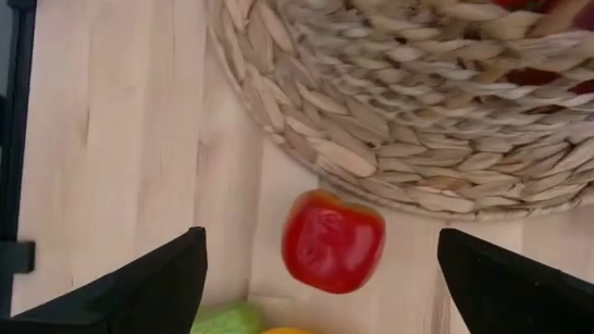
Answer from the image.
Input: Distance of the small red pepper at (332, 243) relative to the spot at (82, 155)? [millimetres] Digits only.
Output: 209
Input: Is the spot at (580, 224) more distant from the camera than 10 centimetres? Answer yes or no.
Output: Yes
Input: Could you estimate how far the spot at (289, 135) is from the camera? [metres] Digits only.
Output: 0.243
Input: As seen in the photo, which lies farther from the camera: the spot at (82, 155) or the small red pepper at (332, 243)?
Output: spot at (82, 155)
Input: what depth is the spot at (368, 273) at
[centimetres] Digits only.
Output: 20.8
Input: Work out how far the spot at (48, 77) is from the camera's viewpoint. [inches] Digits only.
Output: 11.1
